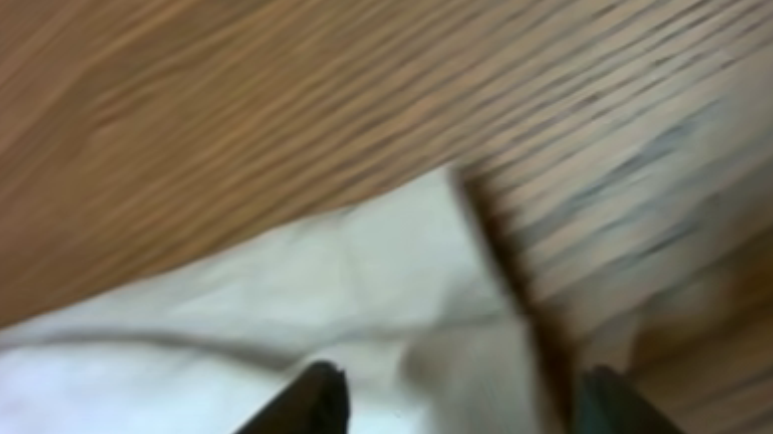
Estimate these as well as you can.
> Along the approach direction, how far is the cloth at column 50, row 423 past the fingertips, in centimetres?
approximately 7.5 centimetres
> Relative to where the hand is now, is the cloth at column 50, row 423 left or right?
left
